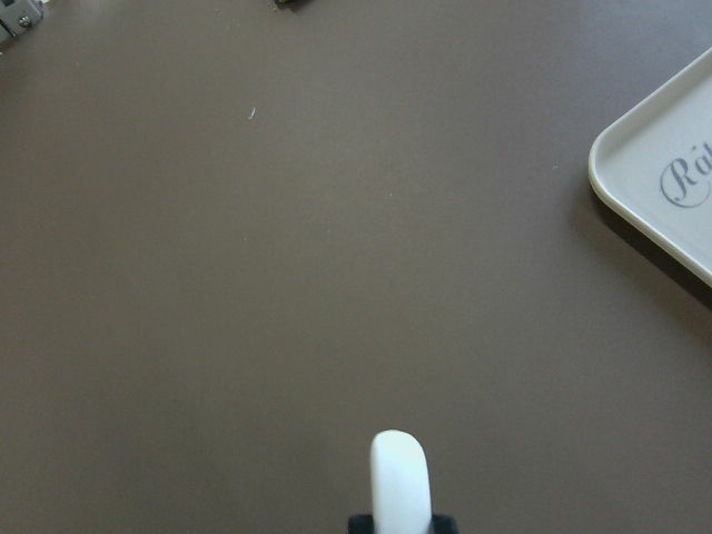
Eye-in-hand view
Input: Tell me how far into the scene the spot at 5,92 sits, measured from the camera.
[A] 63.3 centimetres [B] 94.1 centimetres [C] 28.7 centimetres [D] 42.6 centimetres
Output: D
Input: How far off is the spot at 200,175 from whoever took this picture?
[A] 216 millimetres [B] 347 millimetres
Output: B
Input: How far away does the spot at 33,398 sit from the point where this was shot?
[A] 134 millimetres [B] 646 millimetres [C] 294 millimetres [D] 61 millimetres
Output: C
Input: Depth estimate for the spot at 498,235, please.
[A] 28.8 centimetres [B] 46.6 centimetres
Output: A
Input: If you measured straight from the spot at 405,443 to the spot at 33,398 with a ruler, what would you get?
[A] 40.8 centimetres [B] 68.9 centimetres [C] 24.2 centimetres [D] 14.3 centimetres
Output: C
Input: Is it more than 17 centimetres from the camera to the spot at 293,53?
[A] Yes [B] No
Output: A
